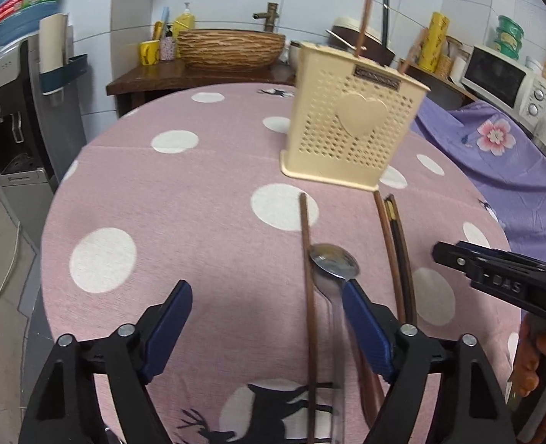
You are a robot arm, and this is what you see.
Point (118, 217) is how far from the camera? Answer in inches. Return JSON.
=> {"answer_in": 8}
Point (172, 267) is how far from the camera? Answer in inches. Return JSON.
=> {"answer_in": 7}
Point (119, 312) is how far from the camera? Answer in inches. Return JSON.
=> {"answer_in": 6}
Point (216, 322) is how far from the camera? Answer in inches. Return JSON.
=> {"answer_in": 6}
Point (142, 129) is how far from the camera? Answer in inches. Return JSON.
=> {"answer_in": 13}
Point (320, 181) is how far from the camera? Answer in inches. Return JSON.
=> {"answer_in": 11}
